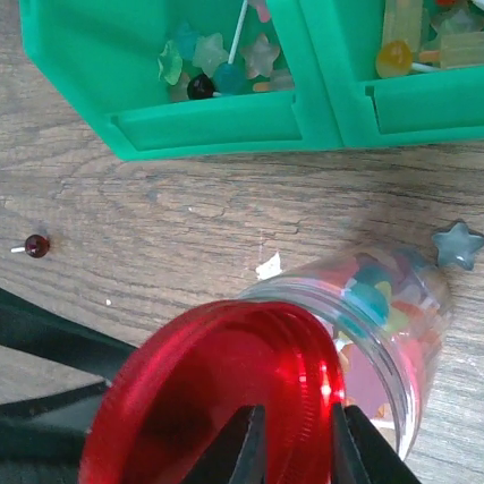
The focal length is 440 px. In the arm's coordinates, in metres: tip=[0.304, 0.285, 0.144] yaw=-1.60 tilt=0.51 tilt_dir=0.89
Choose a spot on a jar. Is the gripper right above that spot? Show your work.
Jar: at (381, 299)
Where the gripper would land: (328, 398)
Gap right in the image ≈ 0.007 m
Gap up in the image ≈ 0.021 m
Image right, in the arm's axes = (cos(yaw), sin(yaw)) = (cos(-1.60), sin(-1.60)) = (-0.029, -1.000)
Image up, in the arm's axes = (-sin(yaw), cos(yaw)) = (1.000, -0.029)
Move = gap right · image right + gap up · image up = 0.007 · (-0.029, -1.000) + 0.021 · (1.000, -0.029) = (0.021, -0.008) m
New position = tip + move = (0.304, 0.285) + (0.021, -0.008) = (0.325, 0.277) m
Distance to move = √(0.021² + (-0.008)²) = 0.022 m
Lined up (within 0.02 m)? 0.022 ≥ 0.02, so no
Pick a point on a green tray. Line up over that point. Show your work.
Green tray: at (96, 48)
Where the gripper would land: (328, 398)
Gap right in the image ≈ -0.133 m
Gap up in the image ≈ 0.120 m
Image right, in the arm's axes = (cos(yaw), sin(yaw)) = (cos(-1.60), sin(-1.60)) = (-0.029, -1.000)
Image up, in the arm's axes = (-sin(yaw), cos(yaw)) = (1.000, -0.029)
Move = gap right · image right + gap up · image up = -0.133 · (-0.029, -1.000) + 0.120 · (1.000, -0.029) = (0.124, 0.130) m
New position = tip + move = (0.304, 0.285) + (0.124, 0.130) = (0.428, 0.415) m
Distance to move = √(0.124² + 0.130²) = 0.180 m
Lined up to begin with (within 0.02 m)? 0.180 ≥ 0.02, so no
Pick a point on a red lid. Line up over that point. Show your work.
Red lid: at (228, 356)
Where the gripper would land: (328, 398)
Gap right in the image ≈ -0.017 m
Gap up in the image ≈ 0.014 m
Image right, in the arm's axes = (cos(yaw), sin(yaw)) = (cos(-1.60), sin(-1.60)) = (-0.029, -1.000)
Image up, in the arm's axes = (-sin(yaw), cos(yaw)) = (1.000, -0.029)
Move = gap right · image right + gap up · image up = -0.017 · (-0.029, -1.000) + 0.014 · (1.000, -0.029) = (0.014, 0.017) m
New position = tip + move = (0.304, 0.285) + (0.014, 0.017) = (0.318, 0.302) m
Distance to move = √(0.014² + 0.017²) = 0.022 m
Lined up to begin with (within 0.02 m)? 0.022 ≥ 0.02, so no
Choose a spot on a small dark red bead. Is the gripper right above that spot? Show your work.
Small dark red bead: at (36, 244)
Where the gripper would land: (328, 398)
Gap right in the image ≈ -0.244 m
Gap up in the image ≈ 0.025 m
Image right, in the arm's axes = (cos(yaw), sin(yaw)) = (cos(-1.60), sin(-1.60)) = (-0.029, -1.000)
Image up, in the arm's axes = (-sin(yaw), cos(yaw)) = (1.000, -0.029)
Move = gap right · image right + gap up · image up = -0.244 · (-0.029, -1.000) + 0.025 · (1.000, -0.029) = (0.032, 0.243) m
New position = tip + move = (0.304, 0.285) + (0.032, 0.243) = (0.336, 0.528) m
Distance to move = √(0.032² + 0.243²) = 0.245 m
Lined up (within 0.02 m)? 0.245 ≥ 0.02, so no
